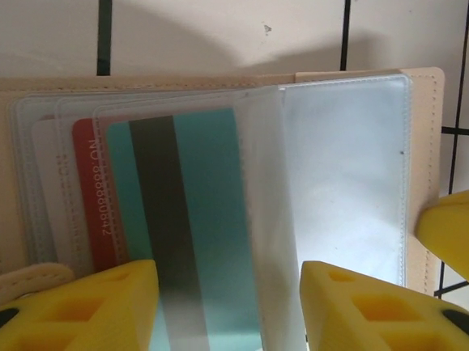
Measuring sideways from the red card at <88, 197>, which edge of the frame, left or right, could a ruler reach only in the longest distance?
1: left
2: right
2
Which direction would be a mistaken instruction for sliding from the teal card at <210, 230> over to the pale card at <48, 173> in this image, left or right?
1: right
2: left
1
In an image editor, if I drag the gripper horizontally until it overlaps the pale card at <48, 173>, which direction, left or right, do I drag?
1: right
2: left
2
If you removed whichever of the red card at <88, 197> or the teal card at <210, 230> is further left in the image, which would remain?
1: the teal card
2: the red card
1
